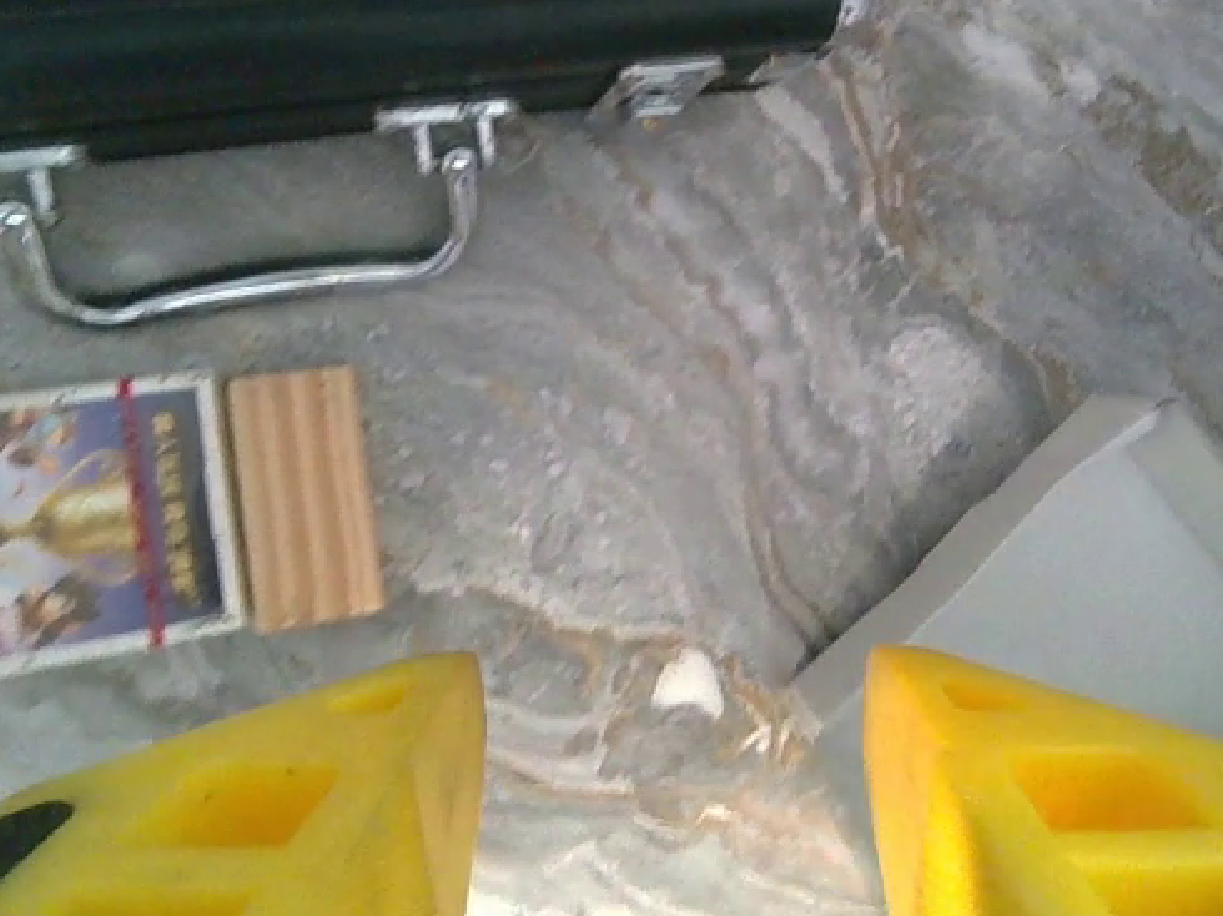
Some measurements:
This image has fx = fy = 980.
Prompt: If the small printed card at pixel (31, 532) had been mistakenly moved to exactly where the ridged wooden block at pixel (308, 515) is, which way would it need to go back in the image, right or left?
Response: Left

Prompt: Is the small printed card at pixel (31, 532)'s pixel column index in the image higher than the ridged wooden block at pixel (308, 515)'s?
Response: No

